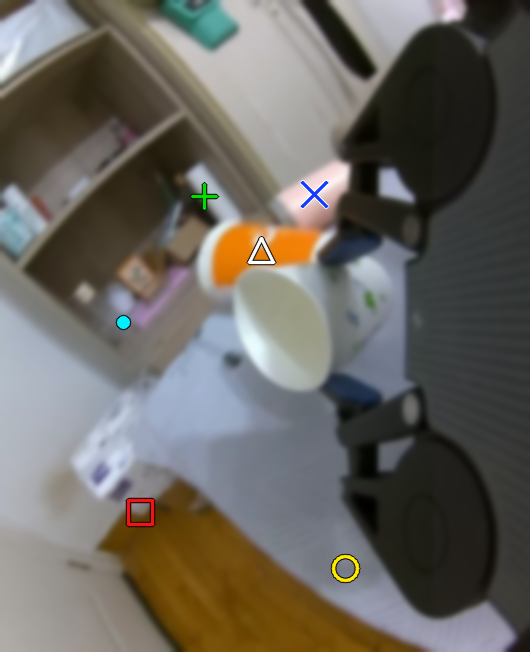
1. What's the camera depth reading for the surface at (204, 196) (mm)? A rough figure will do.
roughly 707 mm
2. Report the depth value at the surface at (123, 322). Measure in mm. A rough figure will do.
roughly 741 mm
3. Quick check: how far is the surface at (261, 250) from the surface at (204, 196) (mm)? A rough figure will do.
roughly 523 mm
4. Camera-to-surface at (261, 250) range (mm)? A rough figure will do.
roughly 265 mm
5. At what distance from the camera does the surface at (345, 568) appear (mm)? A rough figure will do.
roughly 124 mm
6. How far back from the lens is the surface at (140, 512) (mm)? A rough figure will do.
roughly 737 mm
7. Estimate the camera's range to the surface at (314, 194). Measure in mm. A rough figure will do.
roughly 327 mm
